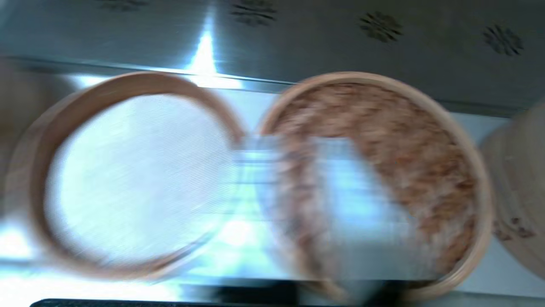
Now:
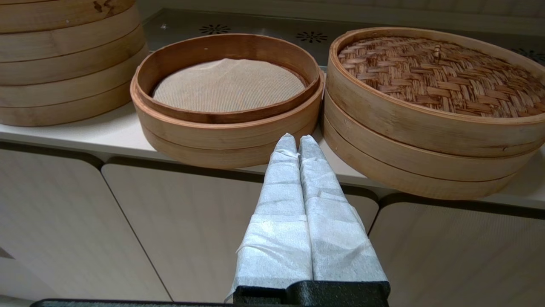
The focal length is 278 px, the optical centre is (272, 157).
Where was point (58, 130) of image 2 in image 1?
out of view
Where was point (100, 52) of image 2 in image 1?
out of view
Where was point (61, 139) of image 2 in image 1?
out of view
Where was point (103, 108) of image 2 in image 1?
out of view
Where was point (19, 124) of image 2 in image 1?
out of view
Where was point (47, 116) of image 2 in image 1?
out of view
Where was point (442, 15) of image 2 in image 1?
out of view
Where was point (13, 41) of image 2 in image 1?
out of view
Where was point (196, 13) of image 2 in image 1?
out of view
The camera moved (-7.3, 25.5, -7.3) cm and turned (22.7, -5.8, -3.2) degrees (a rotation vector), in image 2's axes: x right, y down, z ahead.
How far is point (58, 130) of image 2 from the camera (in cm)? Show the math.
Match in image 1: out of view, so can't triangulate
Depth by eye ~ 41.3 cm
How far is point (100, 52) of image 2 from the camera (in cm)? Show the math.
Match in image 1: out of view, so can't triangulate
Depth by eye ~ 39.2 cm
